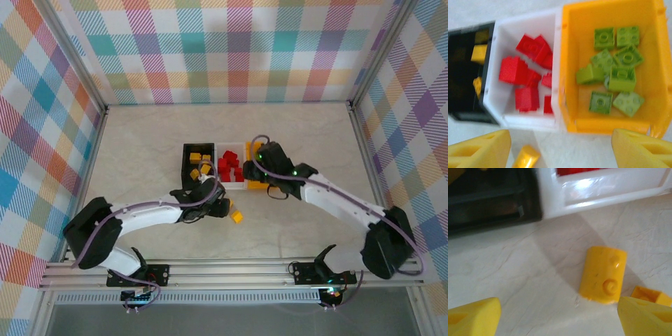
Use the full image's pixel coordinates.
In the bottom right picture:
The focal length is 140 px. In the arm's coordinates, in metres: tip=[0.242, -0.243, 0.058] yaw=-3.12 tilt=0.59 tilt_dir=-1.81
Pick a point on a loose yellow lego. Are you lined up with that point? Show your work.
Loose yellow lego: at (603, 275)
Where the gripper would land: (551, 293)
Gap right in the image ≈ 0.040 m
Gap up in the image ≈ 0.018 m
Image right, in the arm's axes = (cos(yaw), sin(yaw)) = (cos(-3.12), sin(-3.12)) = (-1.000, -0.022)
Image up, in the arm's axes = (-sin(yaw), cos(yaw)) = (0.022, -1.000)
Move = gap right * image right + gap up * image up = 0.040 * (-1.000, -0.022) + 0.018 * (0.022, -1.000) = (-0.040, -0.019) m
Target = tip + move = (0.242, -0.243) + (-0.040, -0.019) = (0.202, -0.262) m
Length of the move = sqrt((-0.040)^2 + (-0.019)^2) = 0.044 m
Lined up (within 0.02 m)? 0.044 >= 0.02, so no
